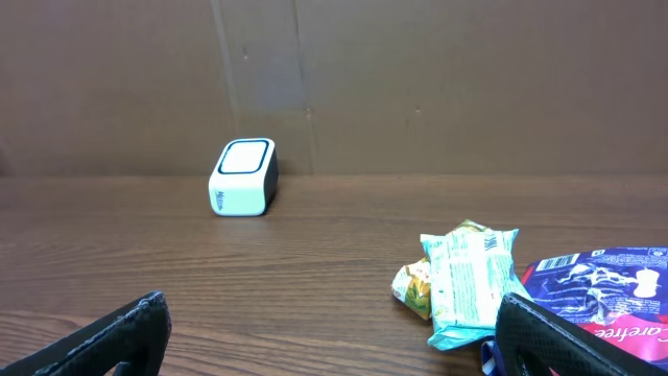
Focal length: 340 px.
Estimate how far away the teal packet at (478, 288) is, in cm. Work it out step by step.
True span ≈ 7.0 cm
Endpoints: (432, 292), (522, 285)
Apparent span = sqrt((522 - 432)^2 + (292 - 285)^2) = 90 px
Distance = focal length * true span / apparent span = 340 * 7.0 / 90 = 26.4 cm
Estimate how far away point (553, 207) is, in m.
0.482
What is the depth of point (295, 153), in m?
0.667
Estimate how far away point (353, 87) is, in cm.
59.6
